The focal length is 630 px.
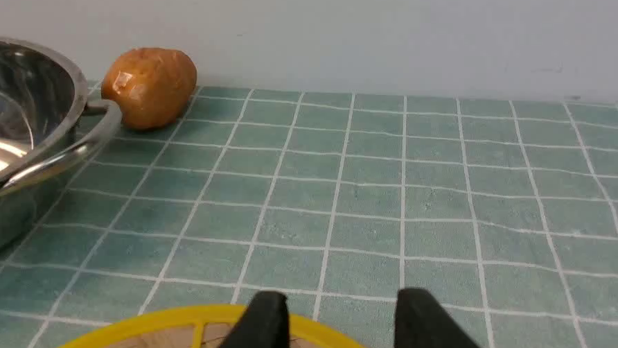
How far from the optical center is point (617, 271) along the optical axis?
35.4 centimetres

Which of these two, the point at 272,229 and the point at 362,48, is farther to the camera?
the point at 362,48

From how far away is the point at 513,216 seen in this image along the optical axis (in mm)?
401

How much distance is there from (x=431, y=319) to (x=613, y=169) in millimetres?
395

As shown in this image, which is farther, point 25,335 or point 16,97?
point 16,97

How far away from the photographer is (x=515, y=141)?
1.573 feet

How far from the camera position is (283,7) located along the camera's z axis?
521mm

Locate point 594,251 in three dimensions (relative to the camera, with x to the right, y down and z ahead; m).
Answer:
(0.169, 0.046, 0.370)

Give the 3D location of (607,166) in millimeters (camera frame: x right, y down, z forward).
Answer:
(213, -6, 445)

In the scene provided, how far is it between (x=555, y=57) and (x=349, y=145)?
18.4 centimetres

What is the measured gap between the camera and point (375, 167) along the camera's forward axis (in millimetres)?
458

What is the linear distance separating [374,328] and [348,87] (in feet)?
0.91

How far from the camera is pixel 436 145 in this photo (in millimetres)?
479

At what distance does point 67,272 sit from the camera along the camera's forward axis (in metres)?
0.37

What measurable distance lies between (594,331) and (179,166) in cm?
29.5

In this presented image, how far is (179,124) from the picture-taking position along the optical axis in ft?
1.70

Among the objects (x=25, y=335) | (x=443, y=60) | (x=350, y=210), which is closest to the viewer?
(x=25, y=335)

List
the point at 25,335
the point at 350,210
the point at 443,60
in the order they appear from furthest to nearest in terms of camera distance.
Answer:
the point at 443,60, the point at 350,210, the point at 25,335

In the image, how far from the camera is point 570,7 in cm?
48.0

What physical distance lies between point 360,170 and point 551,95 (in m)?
0.19

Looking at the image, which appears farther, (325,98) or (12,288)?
(325,98)

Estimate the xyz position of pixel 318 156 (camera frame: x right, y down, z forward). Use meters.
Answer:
(0.007, -0.013, 0.474)

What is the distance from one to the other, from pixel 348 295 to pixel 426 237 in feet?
0.23
